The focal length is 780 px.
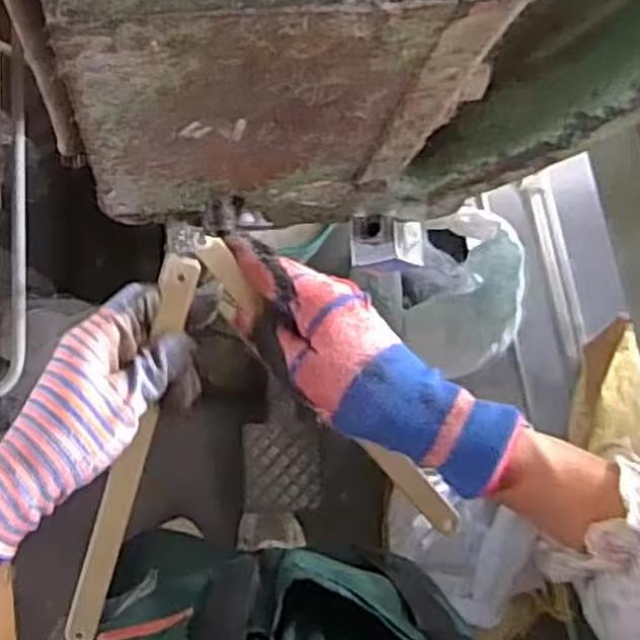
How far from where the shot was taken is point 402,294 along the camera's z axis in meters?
1.575

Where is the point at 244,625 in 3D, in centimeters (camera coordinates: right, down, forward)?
(-5.2, 19.3, 50.9)

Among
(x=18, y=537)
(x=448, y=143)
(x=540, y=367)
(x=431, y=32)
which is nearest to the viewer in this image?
(x=431, y=32)

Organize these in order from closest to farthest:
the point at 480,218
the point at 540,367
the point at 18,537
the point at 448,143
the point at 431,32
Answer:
the point at 431,32 < the point at 448,143 < the point at 18,537 < the point at 480,218 < the point at 540,367

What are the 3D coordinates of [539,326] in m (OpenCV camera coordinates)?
(0.426, 0.006, 1.671)

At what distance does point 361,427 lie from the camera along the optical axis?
39.1 cm

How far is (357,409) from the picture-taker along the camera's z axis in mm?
390

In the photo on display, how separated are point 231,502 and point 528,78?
4.357 feet

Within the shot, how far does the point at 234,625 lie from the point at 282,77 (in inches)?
16.78

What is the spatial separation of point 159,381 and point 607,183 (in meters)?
0.726

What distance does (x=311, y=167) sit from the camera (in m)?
0.231

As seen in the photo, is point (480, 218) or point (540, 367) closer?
point (480, 218)

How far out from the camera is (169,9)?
0.467 ft

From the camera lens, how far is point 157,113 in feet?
0.599

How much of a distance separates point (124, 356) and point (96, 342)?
0.019m

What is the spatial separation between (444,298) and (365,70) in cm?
140.0

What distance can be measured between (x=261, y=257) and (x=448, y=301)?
114.7cm

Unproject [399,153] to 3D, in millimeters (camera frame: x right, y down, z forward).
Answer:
(21, -48, 225)

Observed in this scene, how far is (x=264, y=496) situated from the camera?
1434mm

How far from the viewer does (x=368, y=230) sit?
1.014 ft

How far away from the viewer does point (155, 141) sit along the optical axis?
0.654 feet

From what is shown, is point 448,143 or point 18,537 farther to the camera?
point 18,537

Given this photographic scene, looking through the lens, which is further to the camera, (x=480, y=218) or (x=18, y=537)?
(x=480, y=218)
